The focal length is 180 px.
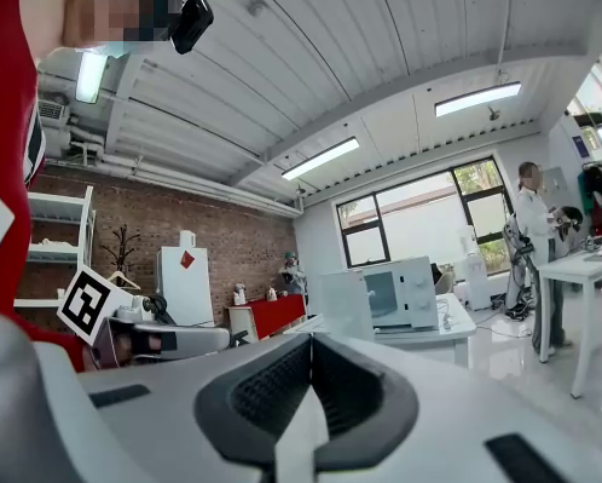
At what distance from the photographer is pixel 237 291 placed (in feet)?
9.095

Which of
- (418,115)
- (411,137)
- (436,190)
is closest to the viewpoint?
(418,115)

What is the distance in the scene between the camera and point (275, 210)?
3.748 m

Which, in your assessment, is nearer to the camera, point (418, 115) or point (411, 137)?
point (418, 115)

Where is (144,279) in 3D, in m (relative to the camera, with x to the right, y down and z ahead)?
(-1.864, 0.434, 1.790)

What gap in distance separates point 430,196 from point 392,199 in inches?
29.92

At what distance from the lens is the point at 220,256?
2736mm

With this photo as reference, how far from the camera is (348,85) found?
5.105 feet

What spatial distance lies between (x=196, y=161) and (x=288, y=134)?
1.416m

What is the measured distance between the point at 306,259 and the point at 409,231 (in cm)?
227.6

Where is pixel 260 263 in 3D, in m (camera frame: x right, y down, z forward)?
(-0.758, 0.405, 3.363)

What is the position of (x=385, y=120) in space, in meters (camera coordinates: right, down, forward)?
(1.113, -1.644, 2.062)

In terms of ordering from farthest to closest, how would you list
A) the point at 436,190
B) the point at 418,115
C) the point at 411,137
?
the point at 436,190, the point at 411,137, the point at 418,115

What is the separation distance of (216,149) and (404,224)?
343.7cm

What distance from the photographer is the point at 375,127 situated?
2.205 meters

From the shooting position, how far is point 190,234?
1975 millimetres

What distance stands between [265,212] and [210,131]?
199.7cm

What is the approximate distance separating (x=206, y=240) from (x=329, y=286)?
249.7 centimetres

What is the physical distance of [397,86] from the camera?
141.2 cm

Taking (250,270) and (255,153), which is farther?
(250,270)

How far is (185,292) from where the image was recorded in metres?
1.679

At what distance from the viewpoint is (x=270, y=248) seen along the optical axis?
143.50 inches

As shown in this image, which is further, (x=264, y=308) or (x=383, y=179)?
(x=383, y=179)
